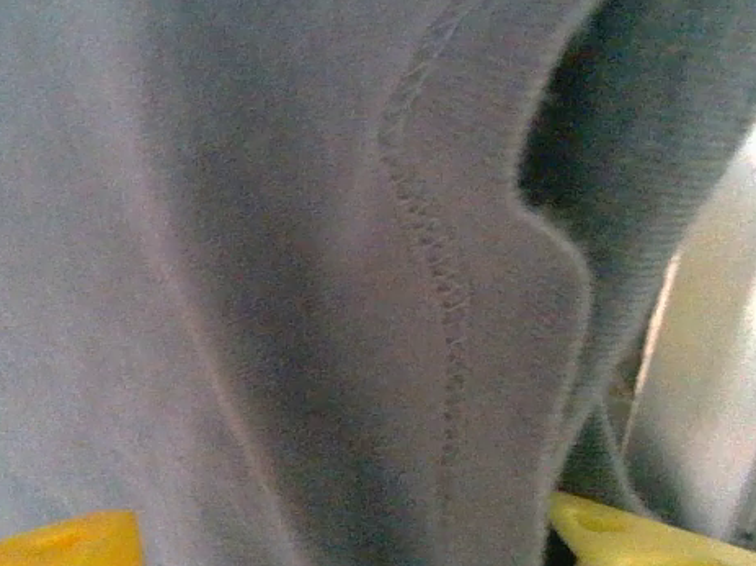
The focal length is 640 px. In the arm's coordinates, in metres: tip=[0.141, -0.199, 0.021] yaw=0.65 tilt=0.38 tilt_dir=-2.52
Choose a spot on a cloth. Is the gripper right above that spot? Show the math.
Cloth: pixel (250, 219)
Going straight down, the gripper lands at: (329, 508)
Gap right in the picture ~ -0.016 m
Gap up in the picture ~ 0.040 m
Picture right, in the arm's axes = (cos(yaw), sin(yaw)) = (cos(0.65), sin(0.65)) = (0.796, 0.605)
Picture up, in the arm's axes = (-sin(yaw), cos(yaw)) = (-0.605, 0.796)
Move = gap right * picture right + gap up * picture up = -0.016 * (0.796, 0.605) + 0.040 * (-0.605, 0.796) = (-0.037, 0.022) m
New position = tip + move = (0.141, -0.199) + (-0.037, 0.022) = (0.104, -0.177) m
Length of the move = sqrt((-0.037)**2 + 0.022**2) = 0.043 m
Lined up (within 0.02 m)? 0.043 >= 0.02, so no
